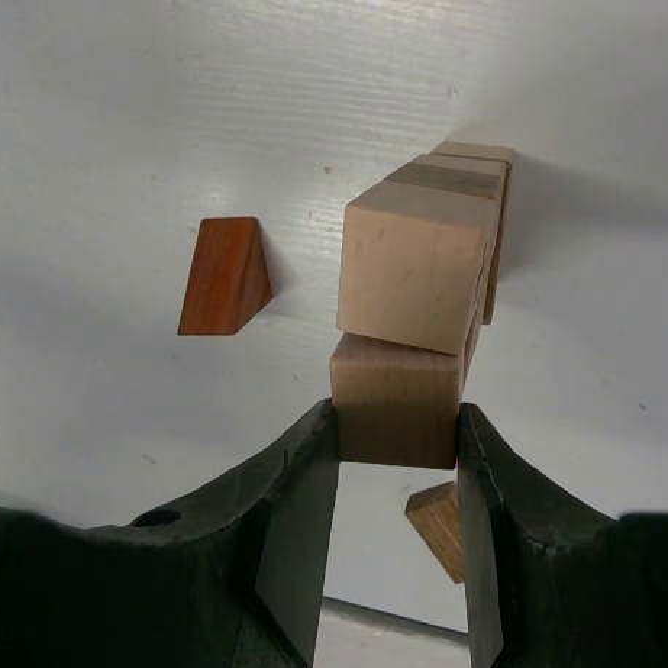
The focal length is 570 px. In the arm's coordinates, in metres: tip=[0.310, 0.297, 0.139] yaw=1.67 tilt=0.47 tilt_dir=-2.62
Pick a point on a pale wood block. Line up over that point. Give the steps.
Pale wood block: at (422, 231)
Where the gripper would land: (398, 415)
Offset right in the image ≈ 0.008 m
Offset up in the image ≈ 0.052 m
Image right, in the arm's axes = (cos(yaw), sin(yaw)) = (cos(1.67), sin(1.67)) = (-0.099, 0.995)
Image up, in the arm's axes = (-sin(yaw), cos(yaw)) = (-0.995, -0.099)
Move = offset right * image right + offset up * image up = 0.008 * (-0.099, 0.995) + 0.052 * (-0.995, -0.099) = (-0.053, 0.003) m
Target = tip + move = (0.310, 0.297) + (-0.053, 0.003) = (0.257, 0.300) m
Length of the move = sqrt((-0.053)^2 + 0.003^2) = 0.053 m
Lined up before the move (within 0.02 m)? 0.053 >= 0.02, so no
